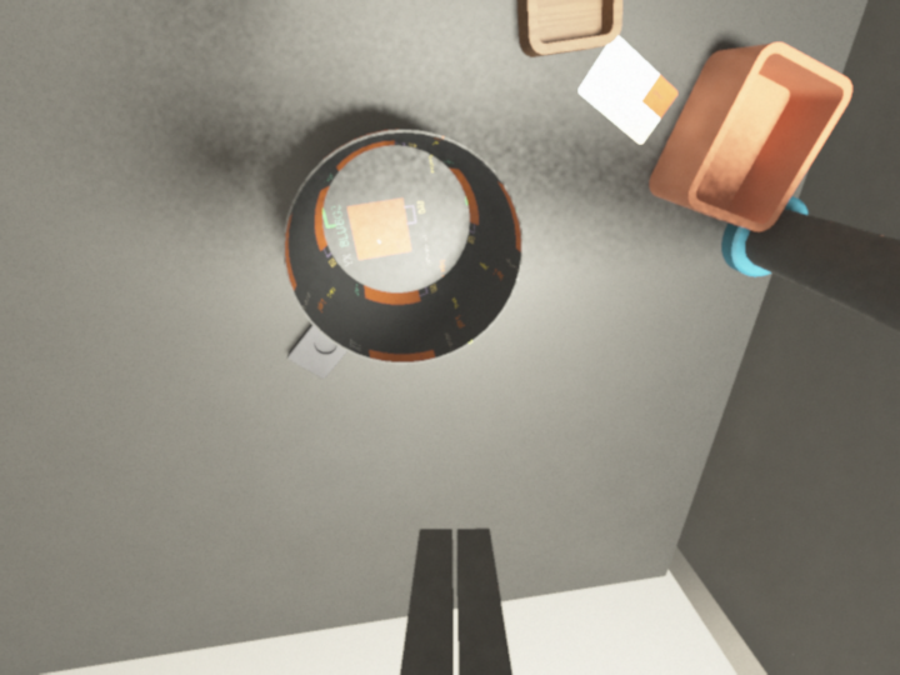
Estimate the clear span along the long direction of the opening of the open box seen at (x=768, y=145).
12.1 centimetres

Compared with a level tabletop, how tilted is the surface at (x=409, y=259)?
0°

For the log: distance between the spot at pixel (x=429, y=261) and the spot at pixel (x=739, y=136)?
33.2 centimetres

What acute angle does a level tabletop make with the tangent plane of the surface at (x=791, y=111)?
90°

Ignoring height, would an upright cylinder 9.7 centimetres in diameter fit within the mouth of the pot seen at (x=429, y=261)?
Yes

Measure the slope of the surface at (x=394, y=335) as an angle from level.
84°

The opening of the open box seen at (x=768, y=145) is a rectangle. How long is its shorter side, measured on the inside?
9.0 centimetres

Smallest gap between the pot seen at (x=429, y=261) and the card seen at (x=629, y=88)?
12.9 centimetres

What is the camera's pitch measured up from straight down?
29°

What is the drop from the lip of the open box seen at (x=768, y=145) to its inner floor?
5.7 centimetres

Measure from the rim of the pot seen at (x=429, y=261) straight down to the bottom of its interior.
11.6 centimetres

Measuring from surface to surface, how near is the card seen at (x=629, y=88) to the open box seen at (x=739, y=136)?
1.3 centimetres

